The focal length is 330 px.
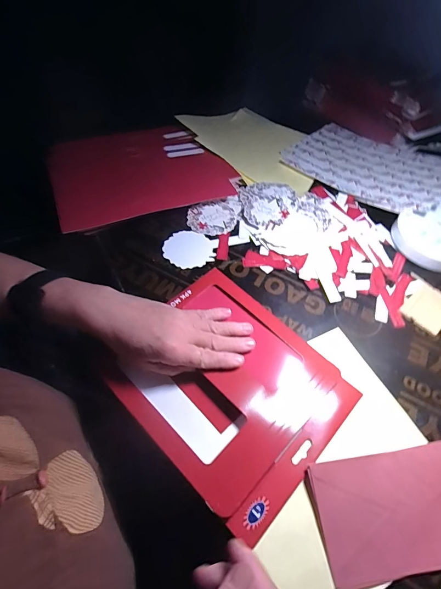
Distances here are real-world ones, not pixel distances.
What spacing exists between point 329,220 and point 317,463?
13.97 inches

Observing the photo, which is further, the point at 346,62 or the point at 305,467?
the point at 346,62

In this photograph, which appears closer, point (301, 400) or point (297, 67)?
point (301, 400)

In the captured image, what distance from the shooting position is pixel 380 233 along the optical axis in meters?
0.515

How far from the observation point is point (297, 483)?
1.005 feet

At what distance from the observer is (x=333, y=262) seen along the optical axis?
0.468 metres

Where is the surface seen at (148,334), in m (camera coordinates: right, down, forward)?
(-0.070, 0.039, 0.317)

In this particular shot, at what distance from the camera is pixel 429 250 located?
479 millimetres

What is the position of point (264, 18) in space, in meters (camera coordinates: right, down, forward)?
(0.070, -0.437, 0.520)

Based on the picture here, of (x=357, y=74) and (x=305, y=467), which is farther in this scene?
(x=357, y=74)

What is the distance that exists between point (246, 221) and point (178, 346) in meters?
0.258

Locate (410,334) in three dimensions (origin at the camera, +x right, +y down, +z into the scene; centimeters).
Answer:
(24.1, 5.1, 41.5)

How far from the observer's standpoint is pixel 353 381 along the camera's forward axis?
36.9 cm

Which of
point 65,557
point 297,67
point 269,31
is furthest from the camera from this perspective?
point 297,67

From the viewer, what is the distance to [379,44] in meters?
0.655

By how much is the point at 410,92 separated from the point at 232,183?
1.721 ft

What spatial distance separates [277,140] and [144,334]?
50.5 centimetres

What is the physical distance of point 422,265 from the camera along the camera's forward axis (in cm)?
48.3

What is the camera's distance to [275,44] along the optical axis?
1.927 feet

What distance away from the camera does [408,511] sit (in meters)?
0.299

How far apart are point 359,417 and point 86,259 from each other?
383 millimetres

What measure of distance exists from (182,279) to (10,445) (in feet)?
0.853

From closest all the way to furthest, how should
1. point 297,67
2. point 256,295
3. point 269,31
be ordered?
1. point 256,295
2. point 269,31
3. point 297,67
